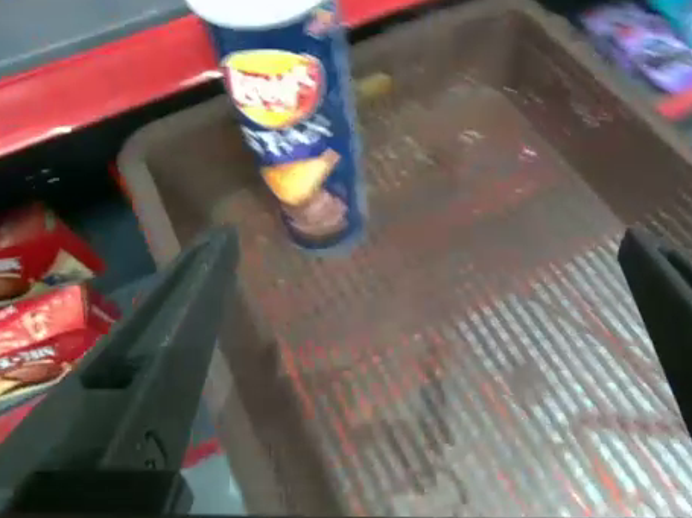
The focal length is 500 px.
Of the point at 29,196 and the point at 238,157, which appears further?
the point at 29,196

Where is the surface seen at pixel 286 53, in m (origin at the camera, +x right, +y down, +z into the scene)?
(-0.029, -0.104, 0.255)

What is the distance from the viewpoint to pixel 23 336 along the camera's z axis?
55.1 centimetres

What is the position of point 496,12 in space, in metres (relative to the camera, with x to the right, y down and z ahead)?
(0.136, -0.223, 0.434)

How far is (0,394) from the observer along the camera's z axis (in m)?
0.601

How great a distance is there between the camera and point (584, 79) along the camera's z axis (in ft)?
1.286

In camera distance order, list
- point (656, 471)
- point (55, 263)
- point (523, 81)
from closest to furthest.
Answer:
point (656, 471)
point (523, 81)
point (55, 263)

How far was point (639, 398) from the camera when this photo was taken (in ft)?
1.121

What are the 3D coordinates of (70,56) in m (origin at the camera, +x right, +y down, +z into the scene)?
(-0.174, -0.129, 0.333)

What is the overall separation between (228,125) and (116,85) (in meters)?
0.080

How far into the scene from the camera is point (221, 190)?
1.398ft

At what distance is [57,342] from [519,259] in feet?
1.611

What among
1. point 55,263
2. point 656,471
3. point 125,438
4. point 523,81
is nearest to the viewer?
point 125,438

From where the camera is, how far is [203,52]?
1.191 feet

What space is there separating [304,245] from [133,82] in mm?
169

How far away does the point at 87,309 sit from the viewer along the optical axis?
0.584 m

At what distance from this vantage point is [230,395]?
286 mm

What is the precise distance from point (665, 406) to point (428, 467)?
18.1 centimetres

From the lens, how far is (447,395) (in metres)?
0.363

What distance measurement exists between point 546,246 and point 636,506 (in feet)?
0.659

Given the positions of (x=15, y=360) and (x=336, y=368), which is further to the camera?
(x=15, y=360)

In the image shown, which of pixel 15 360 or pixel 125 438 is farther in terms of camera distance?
pixel 15 360

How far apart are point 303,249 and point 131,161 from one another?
0.142 meters
